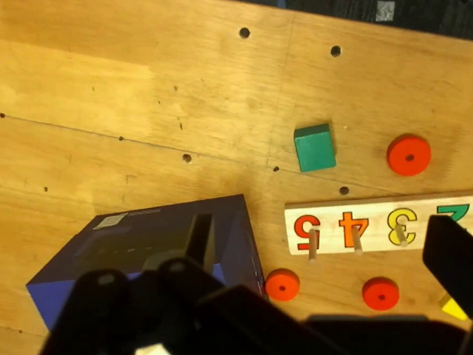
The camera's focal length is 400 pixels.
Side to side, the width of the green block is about 32 millimeters.
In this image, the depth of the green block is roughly 346 millimeters.
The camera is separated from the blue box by 371 millimeters.
